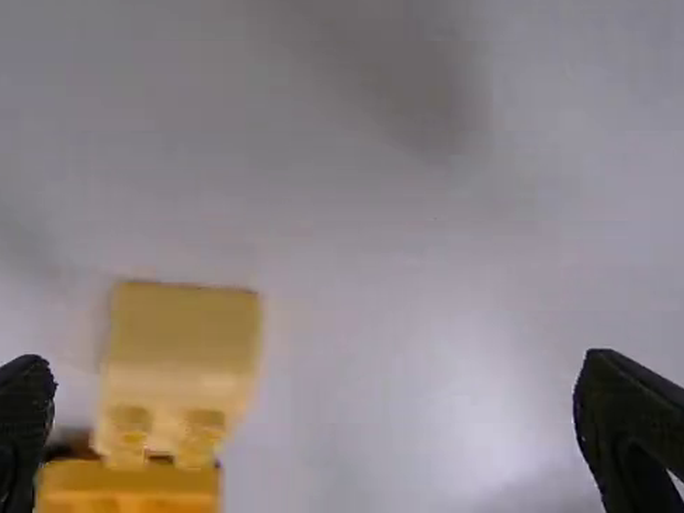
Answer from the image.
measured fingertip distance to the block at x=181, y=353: 36 mm
